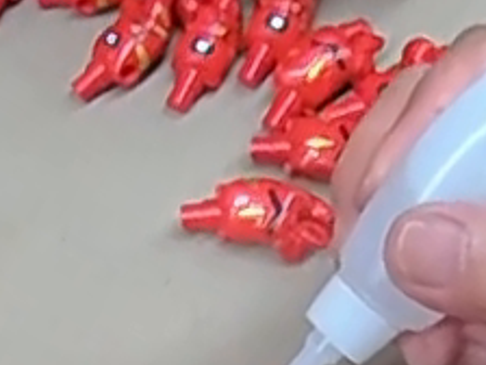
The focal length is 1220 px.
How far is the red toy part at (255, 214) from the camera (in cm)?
32.6
